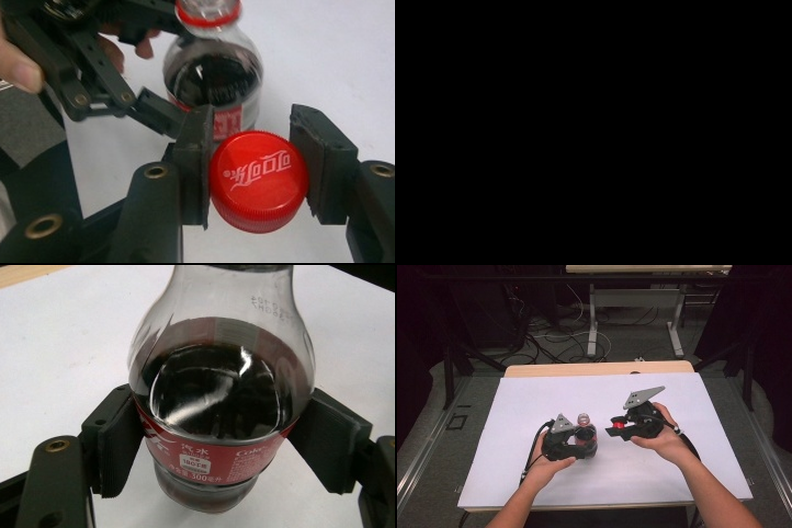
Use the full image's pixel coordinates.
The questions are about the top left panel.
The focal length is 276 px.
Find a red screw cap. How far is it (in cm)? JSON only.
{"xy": [257, 181], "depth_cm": 8.1}
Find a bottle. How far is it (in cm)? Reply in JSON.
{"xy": [213, 67], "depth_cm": 14.7}
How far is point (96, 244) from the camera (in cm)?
6.2
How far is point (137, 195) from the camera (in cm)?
6.0
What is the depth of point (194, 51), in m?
0.147
